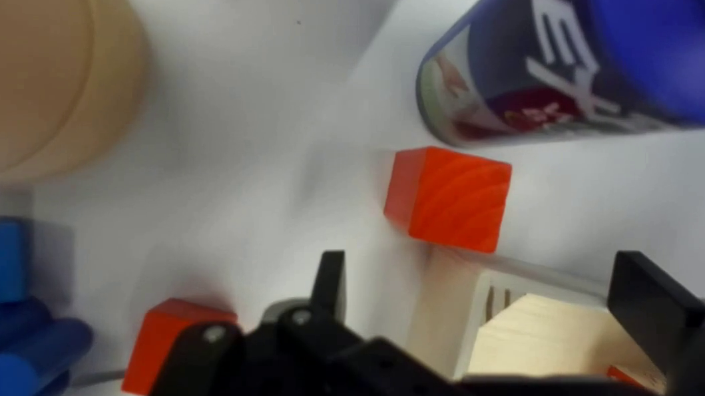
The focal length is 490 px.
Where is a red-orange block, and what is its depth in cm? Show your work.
Position in the image: (449, 187)
Endpoints: (437, 243), (456, 152)
Apparent span = sqrt((456 - 437)^2 + (243 - 152)^2) = 93 px
Real span ≈ 2.9 cm
Distance from the camera = focal length * real span / apparent span = 490 * 2.9 / 93 = 15.3 cm
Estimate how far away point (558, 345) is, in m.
0.229
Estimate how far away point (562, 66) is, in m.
0.091
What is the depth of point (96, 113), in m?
0.159
